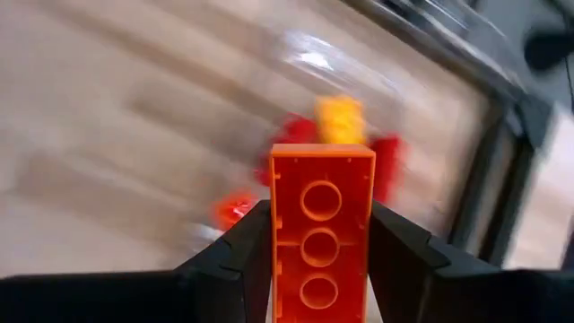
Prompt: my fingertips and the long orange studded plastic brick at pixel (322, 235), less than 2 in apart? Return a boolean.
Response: True

